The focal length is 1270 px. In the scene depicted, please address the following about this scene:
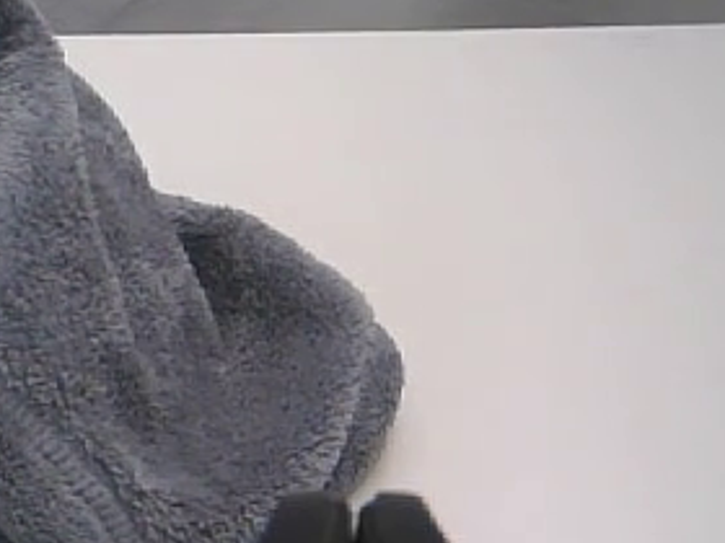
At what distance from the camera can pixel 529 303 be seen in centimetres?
46.7

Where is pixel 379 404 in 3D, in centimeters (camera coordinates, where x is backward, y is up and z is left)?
(-38.8, -4.1, -0.5)

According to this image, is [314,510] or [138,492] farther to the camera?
[138,492]

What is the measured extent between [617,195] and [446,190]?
7.1 cm

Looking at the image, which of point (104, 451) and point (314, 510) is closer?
point (314, 510)

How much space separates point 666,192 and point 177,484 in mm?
287

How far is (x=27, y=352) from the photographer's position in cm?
31.2

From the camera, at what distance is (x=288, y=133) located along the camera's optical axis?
579 millimetres

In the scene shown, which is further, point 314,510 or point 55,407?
point 55,407

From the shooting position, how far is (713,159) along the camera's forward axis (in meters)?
0.56

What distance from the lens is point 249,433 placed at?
0.37m

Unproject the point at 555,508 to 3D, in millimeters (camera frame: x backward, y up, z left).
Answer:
(-378, -70, -57)

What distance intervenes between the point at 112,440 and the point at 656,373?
19.9 centimetres

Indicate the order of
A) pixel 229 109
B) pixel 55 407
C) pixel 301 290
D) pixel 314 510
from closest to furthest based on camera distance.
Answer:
1. pixel 314 510
2. pixel 55 407
3. pixel 301 290
4. pixel 229 109

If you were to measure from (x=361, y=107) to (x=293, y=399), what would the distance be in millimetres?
254

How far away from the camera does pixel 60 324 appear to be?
0.32 m

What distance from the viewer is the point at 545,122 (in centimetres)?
59.0

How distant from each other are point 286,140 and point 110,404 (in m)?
0.27

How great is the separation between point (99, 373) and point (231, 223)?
10.6 cm

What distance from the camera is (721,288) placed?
1.561 ft

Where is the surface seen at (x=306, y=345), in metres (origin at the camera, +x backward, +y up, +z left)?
(-0.393, -0.023, 0.017)

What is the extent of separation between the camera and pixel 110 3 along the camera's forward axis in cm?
116.3

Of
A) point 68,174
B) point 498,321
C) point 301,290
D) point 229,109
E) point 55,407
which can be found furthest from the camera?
point 229,109
